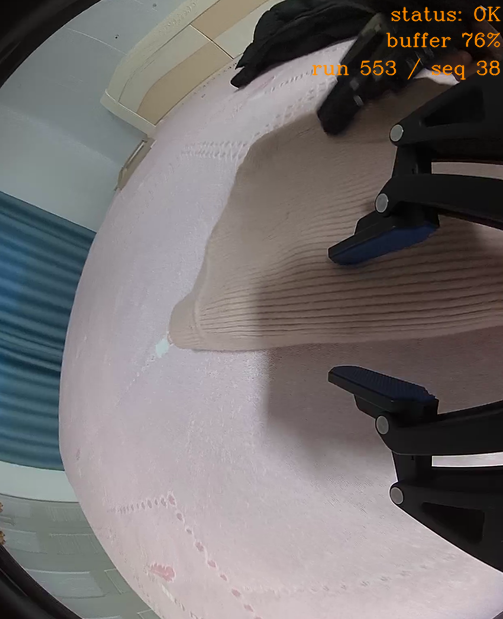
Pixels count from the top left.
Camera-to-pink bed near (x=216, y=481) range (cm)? 19cm
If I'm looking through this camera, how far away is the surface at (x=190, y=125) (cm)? 66cm
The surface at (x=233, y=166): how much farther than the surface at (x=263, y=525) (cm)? 18cm
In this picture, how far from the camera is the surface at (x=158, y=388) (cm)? 29cm
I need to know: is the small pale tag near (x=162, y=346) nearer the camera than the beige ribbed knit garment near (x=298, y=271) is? No
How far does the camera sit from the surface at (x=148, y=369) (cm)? 32cm
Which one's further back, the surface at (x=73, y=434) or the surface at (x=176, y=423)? The surface at (x=73, y=434)
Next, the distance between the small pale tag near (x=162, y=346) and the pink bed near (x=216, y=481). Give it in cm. 18cm
